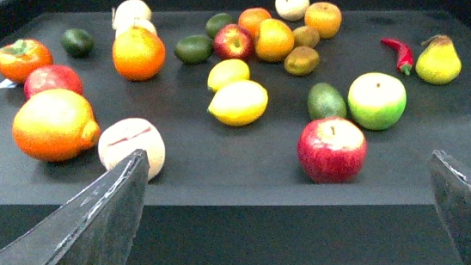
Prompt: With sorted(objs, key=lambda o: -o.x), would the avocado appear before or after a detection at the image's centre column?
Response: Before

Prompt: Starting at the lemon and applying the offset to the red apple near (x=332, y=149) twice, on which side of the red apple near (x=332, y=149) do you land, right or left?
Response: Right

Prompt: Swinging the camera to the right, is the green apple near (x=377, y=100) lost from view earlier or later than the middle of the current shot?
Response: Later

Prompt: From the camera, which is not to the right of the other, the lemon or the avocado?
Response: The lemon

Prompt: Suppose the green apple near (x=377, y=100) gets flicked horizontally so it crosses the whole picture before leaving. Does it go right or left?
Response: Left

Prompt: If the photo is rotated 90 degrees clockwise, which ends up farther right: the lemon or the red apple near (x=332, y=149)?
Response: The lemon

